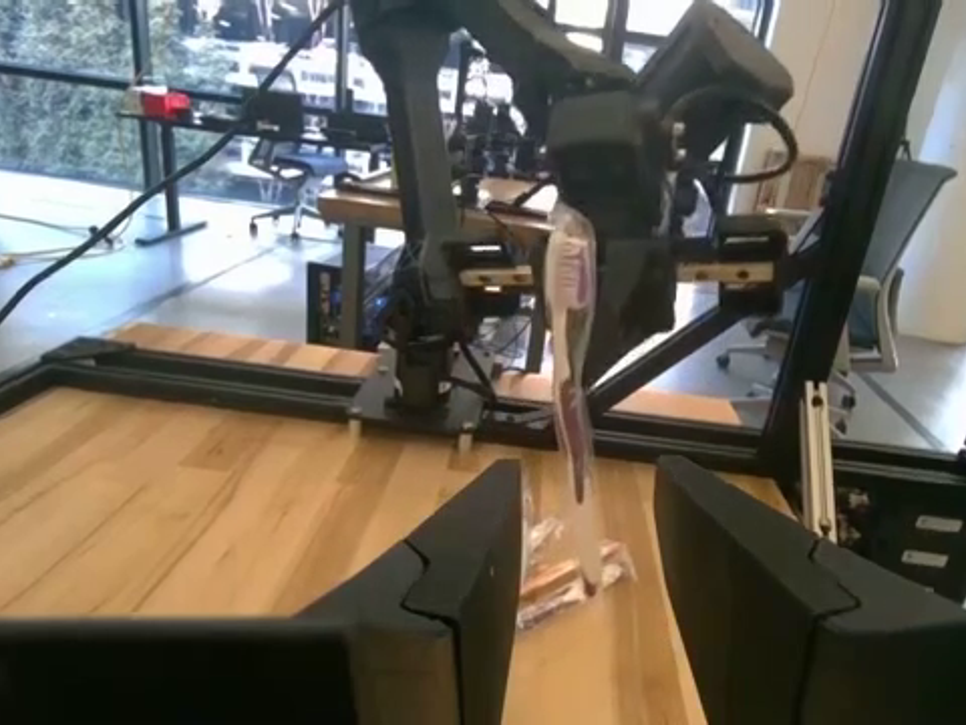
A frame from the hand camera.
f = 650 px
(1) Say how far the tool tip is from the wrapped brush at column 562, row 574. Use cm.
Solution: About 37.6 cm
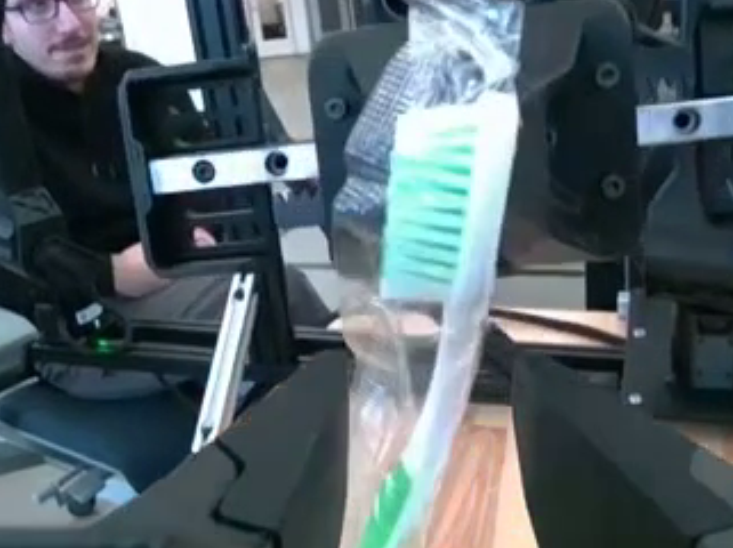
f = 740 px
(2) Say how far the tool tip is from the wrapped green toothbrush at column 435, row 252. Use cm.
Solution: About 1.9 cm
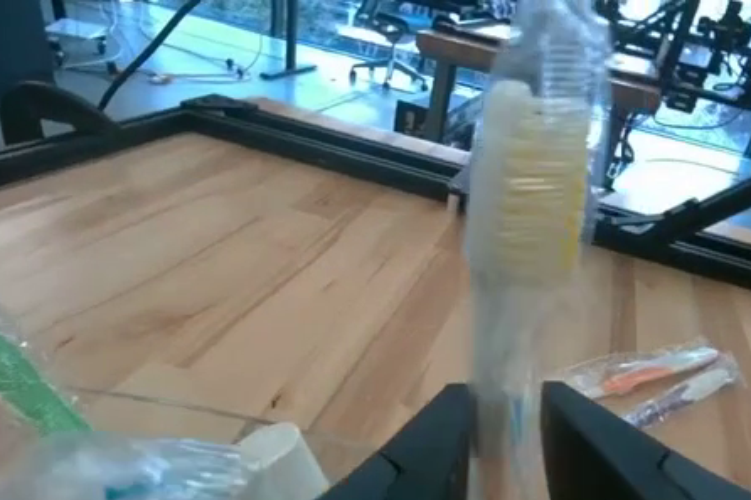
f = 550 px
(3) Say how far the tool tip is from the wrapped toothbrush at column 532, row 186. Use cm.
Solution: About 4.4 cm
